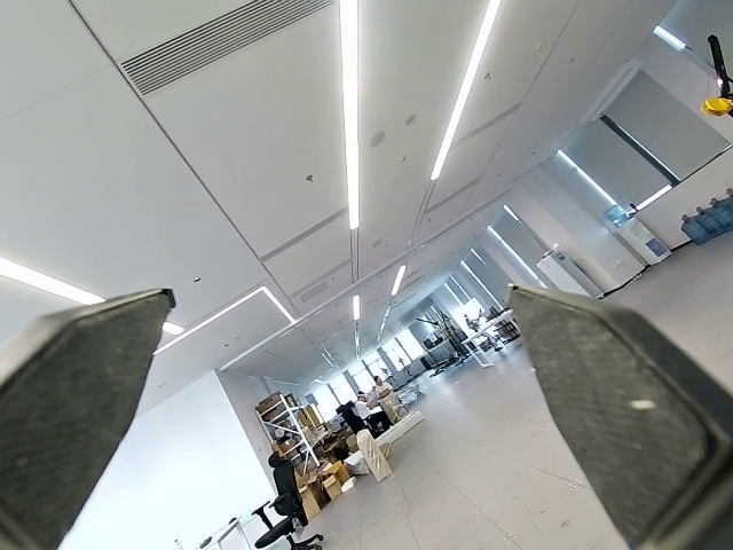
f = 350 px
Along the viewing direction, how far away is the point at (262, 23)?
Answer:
1.54 meters
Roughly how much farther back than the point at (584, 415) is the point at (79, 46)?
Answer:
1.17 meters
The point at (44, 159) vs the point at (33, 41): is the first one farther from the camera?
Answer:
yes
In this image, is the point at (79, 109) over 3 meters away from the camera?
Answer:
no
